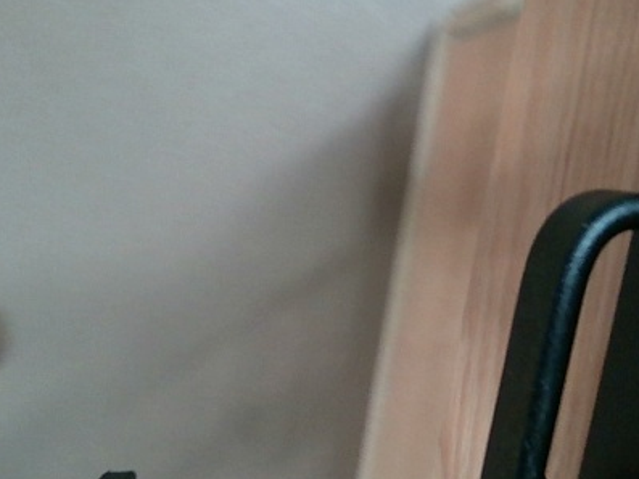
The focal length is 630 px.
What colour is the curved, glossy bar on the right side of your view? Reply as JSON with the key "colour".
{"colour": "black"}

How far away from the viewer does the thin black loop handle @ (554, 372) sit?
about 10.9 cm

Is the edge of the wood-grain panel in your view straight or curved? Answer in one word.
Straight

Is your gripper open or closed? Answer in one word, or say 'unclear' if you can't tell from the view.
Unclear

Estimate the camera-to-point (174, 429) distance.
about 35.4 cm

